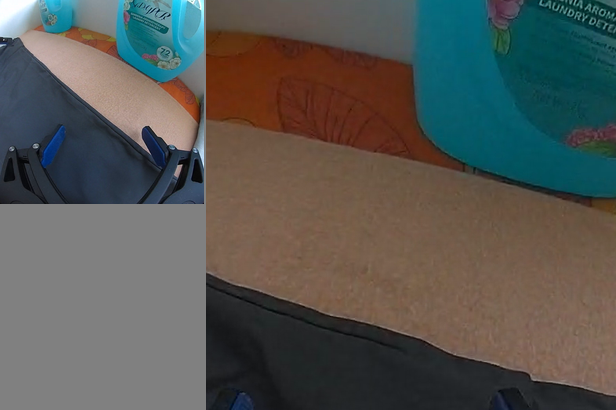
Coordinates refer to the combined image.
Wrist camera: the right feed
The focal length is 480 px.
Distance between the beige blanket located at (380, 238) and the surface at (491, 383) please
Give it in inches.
Estimated: 2.8 inches.
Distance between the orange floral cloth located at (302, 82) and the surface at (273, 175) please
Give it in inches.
Estimated: 2.9 inches.
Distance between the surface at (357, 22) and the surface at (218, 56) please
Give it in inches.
Estimated: 3.3 inches.
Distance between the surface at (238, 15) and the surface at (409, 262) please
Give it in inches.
Estimated: 8.1 inches.
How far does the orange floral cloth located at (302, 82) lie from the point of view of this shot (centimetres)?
It's 25.2 centimetres away.
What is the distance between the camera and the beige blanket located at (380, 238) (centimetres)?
19.2 centimetres from the camera.
